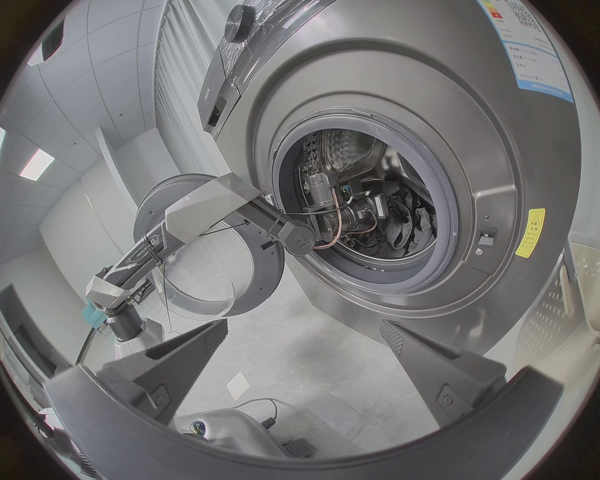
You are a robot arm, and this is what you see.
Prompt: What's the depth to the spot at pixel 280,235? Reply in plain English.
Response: The camera is 261 mm from the spot at pixel 280,235.

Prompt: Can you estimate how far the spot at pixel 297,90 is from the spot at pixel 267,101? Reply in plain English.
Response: Just about 58 mm.

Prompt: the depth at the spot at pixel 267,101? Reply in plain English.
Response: That's 184 mm.

